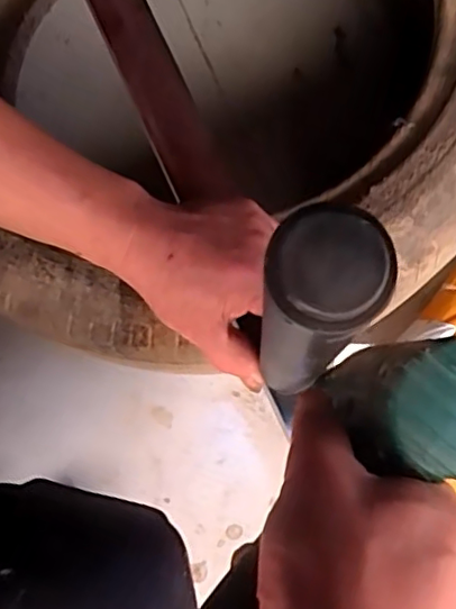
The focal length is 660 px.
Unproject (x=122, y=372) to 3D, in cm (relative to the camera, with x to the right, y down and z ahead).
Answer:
(-11.1, 7.1, 71.3)

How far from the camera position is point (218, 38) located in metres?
0.78

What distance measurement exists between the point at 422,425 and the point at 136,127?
664 mm

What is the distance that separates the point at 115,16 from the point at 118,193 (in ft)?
0.57

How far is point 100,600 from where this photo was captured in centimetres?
35.8

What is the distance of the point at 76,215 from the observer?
1.210ft

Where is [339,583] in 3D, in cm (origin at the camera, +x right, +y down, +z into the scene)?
(3.3, 8.1, 19.5)

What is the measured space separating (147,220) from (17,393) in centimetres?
38.9

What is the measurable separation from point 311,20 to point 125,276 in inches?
20.78

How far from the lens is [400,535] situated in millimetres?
210

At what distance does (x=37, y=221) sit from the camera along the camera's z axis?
1.228 feet

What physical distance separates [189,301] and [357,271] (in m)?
0.23

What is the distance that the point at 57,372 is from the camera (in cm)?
71.3

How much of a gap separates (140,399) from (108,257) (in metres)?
0.34

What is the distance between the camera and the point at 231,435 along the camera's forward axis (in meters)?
0.69

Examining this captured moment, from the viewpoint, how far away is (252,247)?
386mm

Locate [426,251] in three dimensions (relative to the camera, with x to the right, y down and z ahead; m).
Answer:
(0.151, -0.041, 0.492)

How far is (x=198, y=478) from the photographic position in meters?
0.68
